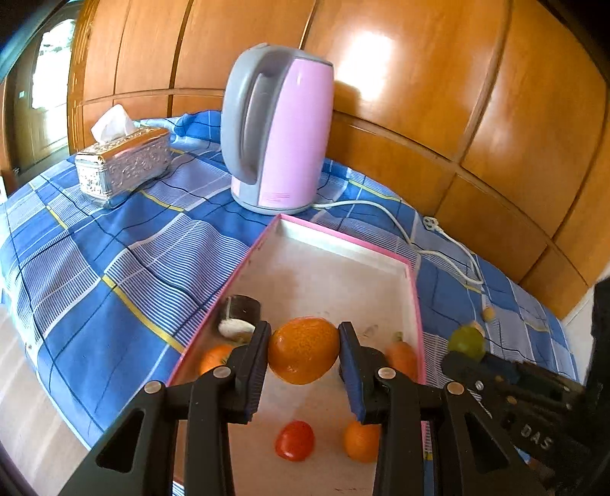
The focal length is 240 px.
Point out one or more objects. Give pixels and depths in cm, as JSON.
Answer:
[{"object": "carrot", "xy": [402, 359], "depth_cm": 18.0}, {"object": "silver tissue box", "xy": [122, 164], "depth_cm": 26.2}, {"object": "pink-rimmed tray", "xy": [324, 263], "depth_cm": 28.7}, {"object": "pink kettle", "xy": [278, 130], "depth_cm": 25.5}, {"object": "red tomato", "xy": [296, 440], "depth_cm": 12.1}]

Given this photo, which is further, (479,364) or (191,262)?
(191,262)

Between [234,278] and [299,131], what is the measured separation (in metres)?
0.201

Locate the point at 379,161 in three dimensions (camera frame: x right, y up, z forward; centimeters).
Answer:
(16.4, 22.2, 44.6)

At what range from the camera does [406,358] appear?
7.09 inches

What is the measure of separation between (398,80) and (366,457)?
1.823 feet

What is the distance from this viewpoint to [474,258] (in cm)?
43.8

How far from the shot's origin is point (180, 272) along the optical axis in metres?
0.223

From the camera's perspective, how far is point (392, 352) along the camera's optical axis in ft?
0.622

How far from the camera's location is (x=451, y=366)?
5.07 inches

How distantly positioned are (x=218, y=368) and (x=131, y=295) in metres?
0.175

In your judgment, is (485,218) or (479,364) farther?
(485,218)

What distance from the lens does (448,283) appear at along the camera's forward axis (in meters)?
0.328

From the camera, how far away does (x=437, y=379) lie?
0.203 meters

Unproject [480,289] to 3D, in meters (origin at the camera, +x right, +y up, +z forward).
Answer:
(0.338, -0.046, 0.349)

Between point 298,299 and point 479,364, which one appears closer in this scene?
point 479,364

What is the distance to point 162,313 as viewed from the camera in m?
0.185

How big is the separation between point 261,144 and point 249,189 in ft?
0.232
